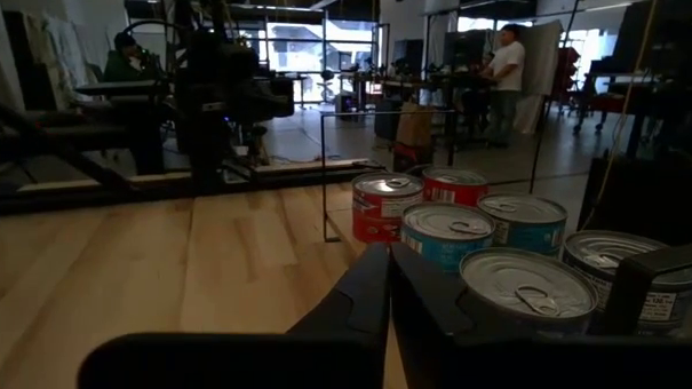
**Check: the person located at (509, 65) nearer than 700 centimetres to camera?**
yes

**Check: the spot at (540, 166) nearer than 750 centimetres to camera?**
yes

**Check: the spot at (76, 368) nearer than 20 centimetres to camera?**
no

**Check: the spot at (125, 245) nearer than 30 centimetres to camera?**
no

